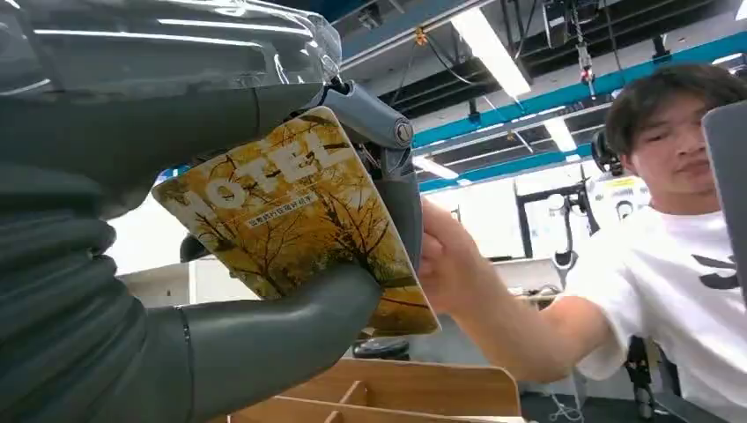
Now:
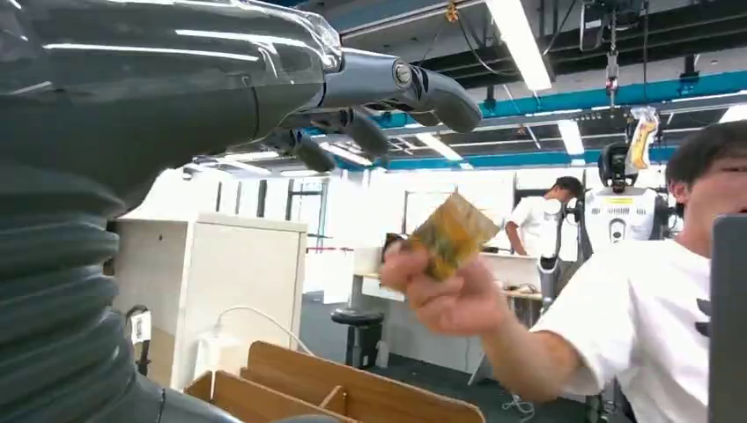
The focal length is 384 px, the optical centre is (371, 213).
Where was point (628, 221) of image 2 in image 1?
[634, 201]
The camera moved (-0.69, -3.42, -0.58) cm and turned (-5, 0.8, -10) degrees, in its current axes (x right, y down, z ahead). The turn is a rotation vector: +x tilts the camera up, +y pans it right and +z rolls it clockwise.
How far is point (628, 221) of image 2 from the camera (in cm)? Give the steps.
Same point in image 1: (634, 201)
Lens distortion: small
Corrected for the turn = (634, 201) rotated by (5, -0.8, 10) degrees = (628, 213)
Parallax in y = 213 − 221 = -8 px, too small to triangulate
Depth by eye ≈ 182.7 cm
